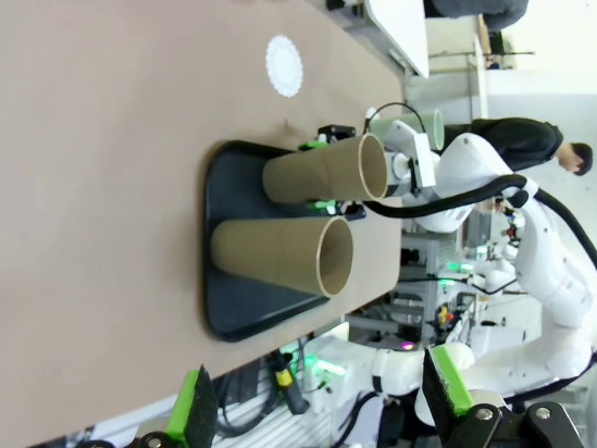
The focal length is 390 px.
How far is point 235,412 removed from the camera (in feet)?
2.45

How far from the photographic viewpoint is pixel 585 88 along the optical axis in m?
2.73

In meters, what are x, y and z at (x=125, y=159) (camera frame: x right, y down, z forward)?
(-0.173, -0.064, 0.367)

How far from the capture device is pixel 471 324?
274.1 centimetres

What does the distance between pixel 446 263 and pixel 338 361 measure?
5.583ft

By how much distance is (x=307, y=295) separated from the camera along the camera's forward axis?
2.186ft

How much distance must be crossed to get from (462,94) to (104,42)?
142.84 inches

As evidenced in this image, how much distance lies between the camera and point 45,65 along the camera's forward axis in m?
0.28

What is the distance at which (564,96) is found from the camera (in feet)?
9.71

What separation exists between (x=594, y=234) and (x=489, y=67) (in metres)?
2.17

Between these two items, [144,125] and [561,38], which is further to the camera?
[561,38]

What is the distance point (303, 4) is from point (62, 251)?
0.56 meters

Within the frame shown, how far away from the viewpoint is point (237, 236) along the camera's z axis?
448 millimetres

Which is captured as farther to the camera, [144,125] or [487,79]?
[487,79]

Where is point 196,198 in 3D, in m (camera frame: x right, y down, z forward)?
(-0.120, -0.030, 0.454)

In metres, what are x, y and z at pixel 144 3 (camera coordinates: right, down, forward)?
(-0.169, -0.239, 0.361)

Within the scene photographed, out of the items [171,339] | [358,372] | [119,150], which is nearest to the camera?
[119,150]

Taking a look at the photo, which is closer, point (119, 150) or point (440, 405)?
point (440, 405)

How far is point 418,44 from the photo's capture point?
1.24m

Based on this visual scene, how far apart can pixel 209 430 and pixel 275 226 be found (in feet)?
1.03

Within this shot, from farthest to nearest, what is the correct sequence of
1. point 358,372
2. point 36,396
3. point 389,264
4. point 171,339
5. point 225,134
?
point 389,264, point 358,372, point 225,134, point 171,339, point 36,396

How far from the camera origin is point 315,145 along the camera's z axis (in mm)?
539

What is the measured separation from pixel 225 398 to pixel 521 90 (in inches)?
142.86
